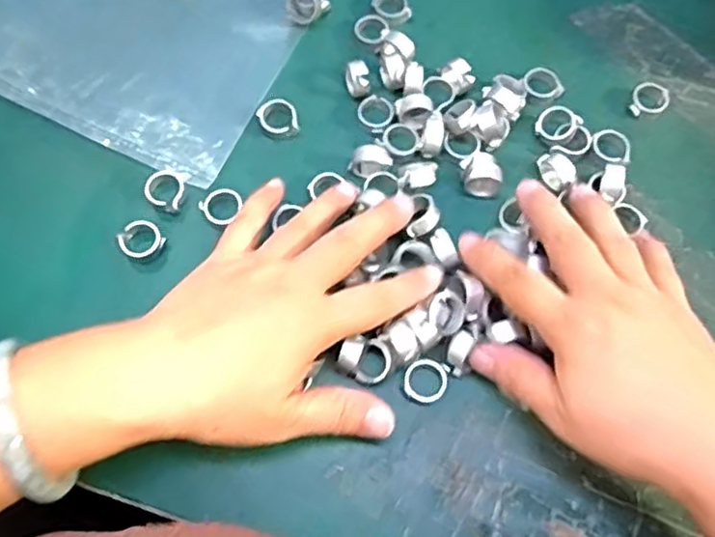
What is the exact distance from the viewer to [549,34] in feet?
1.37

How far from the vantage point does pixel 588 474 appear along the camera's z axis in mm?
323

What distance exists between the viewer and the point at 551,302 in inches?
11.82

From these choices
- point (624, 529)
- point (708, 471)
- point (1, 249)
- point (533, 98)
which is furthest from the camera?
point (533, 98)

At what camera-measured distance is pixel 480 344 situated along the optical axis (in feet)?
1.07

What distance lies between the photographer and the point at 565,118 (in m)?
0.38

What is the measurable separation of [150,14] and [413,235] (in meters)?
0.22

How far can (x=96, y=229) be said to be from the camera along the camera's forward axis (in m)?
0.36

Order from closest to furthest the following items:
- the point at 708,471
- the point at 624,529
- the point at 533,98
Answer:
the point at 708,471, the point at 624,529, the point at 533,98

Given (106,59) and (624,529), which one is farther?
(106,59)

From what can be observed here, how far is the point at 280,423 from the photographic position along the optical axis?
0.29m

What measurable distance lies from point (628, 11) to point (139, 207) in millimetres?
325

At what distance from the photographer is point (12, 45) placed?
1.275 ft

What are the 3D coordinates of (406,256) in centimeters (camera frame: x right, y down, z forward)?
(2.6, -0.6, 34.9)

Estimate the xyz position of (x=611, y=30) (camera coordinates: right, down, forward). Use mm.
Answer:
(159, -149, 416)

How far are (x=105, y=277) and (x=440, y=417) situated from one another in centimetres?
18.8

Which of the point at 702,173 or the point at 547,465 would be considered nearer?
the point at 547,465

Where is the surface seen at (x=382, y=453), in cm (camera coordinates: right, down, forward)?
(1.2, 9.0, 32.3)

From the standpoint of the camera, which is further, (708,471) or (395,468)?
(395,468)

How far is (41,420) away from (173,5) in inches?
10.76

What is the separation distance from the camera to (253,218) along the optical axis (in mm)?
337

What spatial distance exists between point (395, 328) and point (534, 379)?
6.8cm

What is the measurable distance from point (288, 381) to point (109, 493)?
10.4 cm
